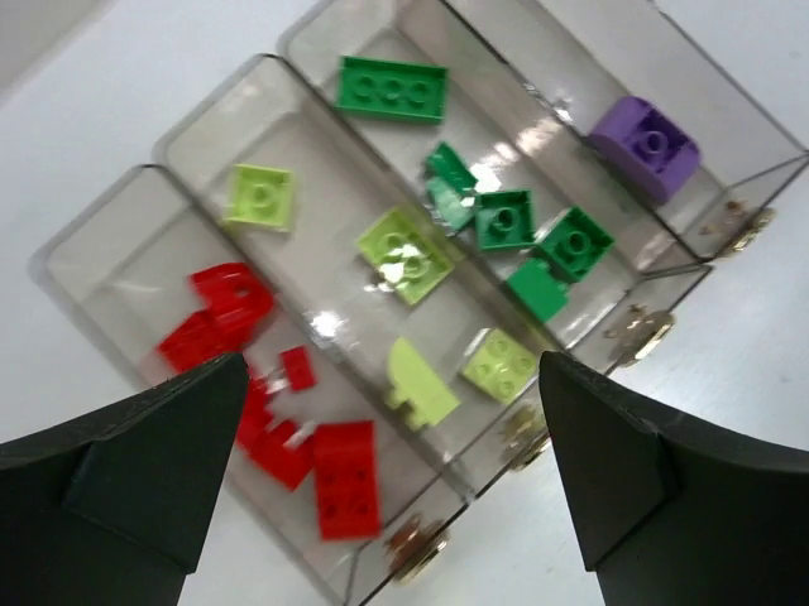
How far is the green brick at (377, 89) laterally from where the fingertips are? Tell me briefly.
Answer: Probably 11 mm left.
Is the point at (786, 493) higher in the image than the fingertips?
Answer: No.
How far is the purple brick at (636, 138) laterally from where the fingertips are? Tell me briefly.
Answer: Probably 139 mm right.
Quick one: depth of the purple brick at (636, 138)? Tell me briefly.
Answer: I'd say 285 mm.
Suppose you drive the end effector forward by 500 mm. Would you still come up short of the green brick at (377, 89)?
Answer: no
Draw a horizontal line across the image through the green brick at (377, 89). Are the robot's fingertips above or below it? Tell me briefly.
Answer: The robot's fingertips appear below the green brick at (377, 89) in the image.
